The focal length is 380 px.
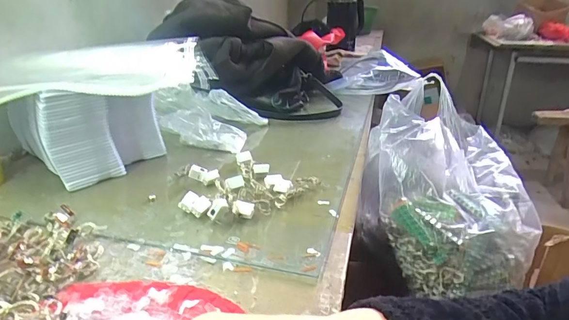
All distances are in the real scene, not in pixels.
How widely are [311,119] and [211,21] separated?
0.39 meters

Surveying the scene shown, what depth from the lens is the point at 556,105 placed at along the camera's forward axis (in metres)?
2.21

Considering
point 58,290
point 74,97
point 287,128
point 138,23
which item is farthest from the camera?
point 138,23

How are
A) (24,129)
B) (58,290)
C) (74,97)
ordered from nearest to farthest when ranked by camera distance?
(58,290), (74,97), (24,129)

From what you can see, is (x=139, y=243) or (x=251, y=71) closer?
(x=139, y=243)

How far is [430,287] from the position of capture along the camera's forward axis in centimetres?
59.6

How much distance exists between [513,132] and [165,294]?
2443 millimetres

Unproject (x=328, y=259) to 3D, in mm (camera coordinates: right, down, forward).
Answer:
(52, 117, 450)

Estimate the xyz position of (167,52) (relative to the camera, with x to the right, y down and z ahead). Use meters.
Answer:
(-0.208, -0.191, 0.676)

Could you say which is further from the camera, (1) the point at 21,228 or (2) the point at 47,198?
(2) the point at 47,198

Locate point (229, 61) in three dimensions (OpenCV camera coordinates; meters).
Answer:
(-0.129, -0.232, 0.896)

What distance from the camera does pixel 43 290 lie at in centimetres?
39.2

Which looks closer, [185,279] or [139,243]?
[185,279]

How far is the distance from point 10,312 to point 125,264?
0.12 metres

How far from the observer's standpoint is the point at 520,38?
1.79 m

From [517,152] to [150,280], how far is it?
8.013ft

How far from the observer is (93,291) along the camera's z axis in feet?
1.28

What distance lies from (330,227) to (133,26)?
0.99 metres

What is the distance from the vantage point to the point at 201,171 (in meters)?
0.61

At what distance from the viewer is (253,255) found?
0.45 m

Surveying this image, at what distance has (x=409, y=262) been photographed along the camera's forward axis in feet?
2.01

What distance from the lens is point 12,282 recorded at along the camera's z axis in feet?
1.29

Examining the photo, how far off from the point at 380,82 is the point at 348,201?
0.59 meters
